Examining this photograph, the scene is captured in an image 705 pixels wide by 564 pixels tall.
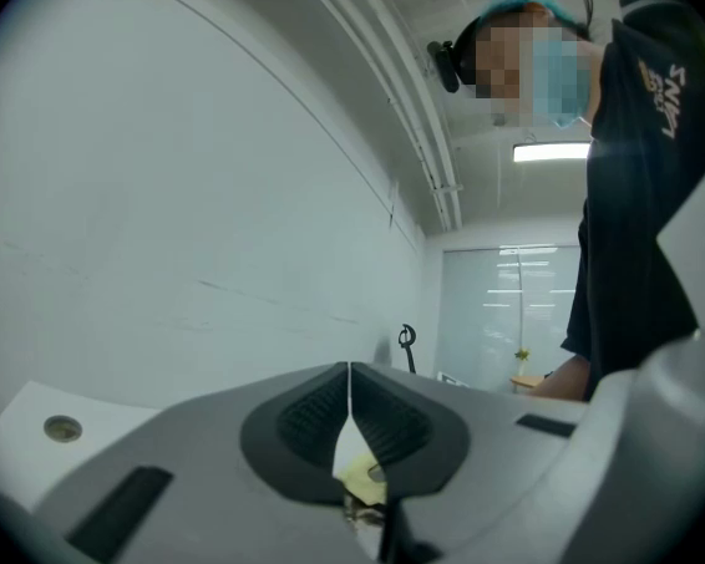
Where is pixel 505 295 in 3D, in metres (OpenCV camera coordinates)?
(1.962, 0.198, 2.033)

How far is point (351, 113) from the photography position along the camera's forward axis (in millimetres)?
1227

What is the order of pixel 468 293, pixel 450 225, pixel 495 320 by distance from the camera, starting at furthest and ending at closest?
pixel 450 225, pixel 468 293, pixel 495 320

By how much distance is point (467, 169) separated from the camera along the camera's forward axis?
2354 millimetres

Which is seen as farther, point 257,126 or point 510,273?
point 510,273

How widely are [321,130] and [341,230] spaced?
0.669 meters

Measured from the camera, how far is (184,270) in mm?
485

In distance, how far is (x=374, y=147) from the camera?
5.000 ft

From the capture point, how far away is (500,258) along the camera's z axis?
7.104ft

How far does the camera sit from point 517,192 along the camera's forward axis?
2.136 metres

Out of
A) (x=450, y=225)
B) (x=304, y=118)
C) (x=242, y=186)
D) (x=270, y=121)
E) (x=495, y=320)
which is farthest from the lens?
(x=450, y=225)

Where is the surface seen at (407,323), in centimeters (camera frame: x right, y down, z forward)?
(64.7, 48.5, 213.0)

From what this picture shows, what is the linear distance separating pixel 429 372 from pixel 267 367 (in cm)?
216.8

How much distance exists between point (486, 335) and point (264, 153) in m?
2.771

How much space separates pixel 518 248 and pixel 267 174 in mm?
2964

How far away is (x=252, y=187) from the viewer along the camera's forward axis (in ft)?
2.175

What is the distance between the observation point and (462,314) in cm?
226.5

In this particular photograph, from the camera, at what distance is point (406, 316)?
2094 mm

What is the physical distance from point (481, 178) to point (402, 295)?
239.1cm

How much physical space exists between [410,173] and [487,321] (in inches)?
88.69

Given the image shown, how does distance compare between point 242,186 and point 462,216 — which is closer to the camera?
point 242,186

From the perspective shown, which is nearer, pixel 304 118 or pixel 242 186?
pixel 242 186

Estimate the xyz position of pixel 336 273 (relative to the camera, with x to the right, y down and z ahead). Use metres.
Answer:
(-0.093, -0.052, 1.110)
